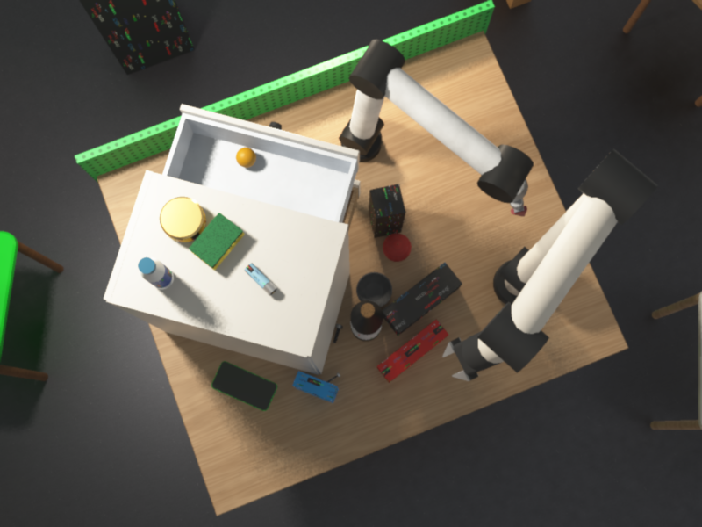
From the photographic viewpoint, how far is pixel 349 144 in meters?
2.18

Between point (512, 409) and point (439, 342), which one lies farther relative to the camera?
point (512, 409)

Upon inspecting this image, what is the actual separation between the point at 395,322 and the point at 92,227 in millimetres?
1454

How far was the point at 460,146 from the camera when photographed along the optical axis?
174.6cm

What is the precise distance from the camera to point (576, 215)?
60.31 inches

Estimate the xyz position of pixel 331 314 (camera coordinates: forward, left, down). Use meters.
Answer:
(1.910, 0.043, 0.111)

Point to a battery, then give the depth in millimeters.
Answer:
[260,278], 1647 millimeters

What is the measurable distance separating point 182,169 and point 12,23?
1.81 meters

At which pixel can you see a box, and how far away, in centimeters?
[315,386], 198.8 centimeters

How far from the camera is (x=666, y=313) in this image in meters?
2.90

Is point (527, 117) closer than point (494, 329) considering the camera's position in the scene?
No

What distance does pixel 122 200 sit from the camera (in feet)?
7.37

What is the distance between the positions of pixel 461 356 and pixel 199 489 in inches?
58.53

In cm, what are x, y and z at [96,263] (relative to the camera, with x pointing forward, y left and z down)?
(307.3, 90.0, -0.2)

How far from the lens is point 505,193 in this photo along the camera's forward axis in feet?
5.71

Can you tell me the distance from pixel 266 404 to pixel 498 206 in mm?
776

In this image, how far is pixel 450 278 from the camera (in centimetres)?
213.0

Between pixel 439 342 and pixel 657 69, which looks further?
pixel 657 69

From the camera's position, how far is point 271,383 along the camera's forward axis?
84.55 inches
